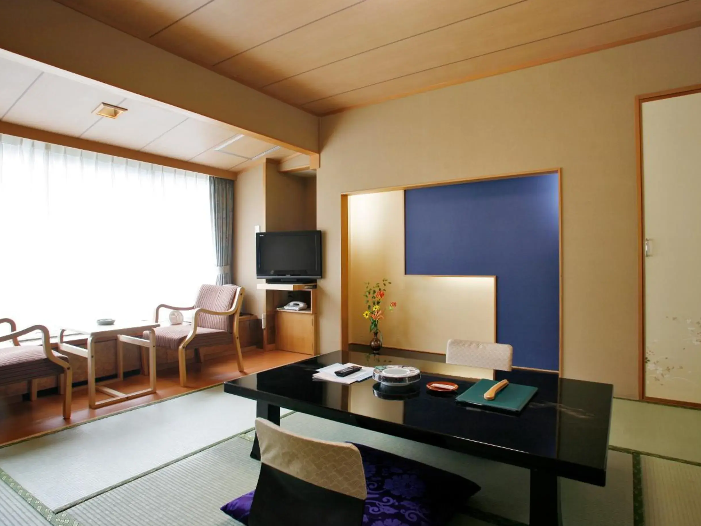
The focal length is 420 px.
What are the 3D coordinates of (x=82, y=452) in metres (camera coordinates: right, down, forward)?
(-1.55, 1.10, 2.47)

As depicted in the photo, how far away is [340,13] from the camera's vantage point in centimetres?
283

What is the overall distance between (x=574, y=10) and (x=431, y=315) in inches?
127

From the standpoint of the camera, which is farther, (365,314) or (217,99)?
(365,314)

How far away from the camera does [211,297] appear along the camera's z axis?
464 cm

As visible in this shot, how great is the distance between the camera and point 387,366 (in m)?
2.17

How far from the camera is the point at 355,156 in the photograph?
4589mm

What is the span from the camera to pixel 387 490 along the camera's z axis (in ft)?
6.11

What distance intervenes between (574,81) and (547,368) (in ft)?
8.43

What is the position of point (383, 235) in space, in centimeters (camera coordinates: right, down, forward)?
(42, -35, 529)

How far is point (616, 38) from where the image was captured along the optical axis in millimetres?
3104

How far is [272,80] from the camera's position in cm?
387

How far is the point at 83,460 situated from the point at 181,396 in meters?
1.14

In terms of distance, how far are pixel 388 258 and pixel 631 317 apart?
2706 millimetres

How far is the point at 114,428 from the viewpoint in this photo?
2.81 metres

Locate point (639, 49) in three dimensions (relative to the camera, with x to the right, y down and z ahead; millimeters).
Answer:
(2166, -1597, 3090)

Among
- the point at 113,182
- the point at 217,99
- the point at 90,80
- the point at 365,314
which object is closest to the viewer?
the point at 90,80

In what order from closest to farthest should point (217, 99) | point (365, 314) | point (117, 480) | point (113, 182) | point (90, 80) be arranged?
point (117, 480), point (90, 80), point (217, 99), point (113, 182), point (365, 314)

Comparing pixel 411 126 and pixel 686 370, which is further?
pixel 411 126

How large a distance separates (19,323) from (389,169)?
3.71 metres

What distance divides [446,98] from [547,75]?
2.93ft

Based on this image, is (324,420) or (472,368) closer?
(472,368)

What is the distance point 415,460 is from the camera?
89.0 inches
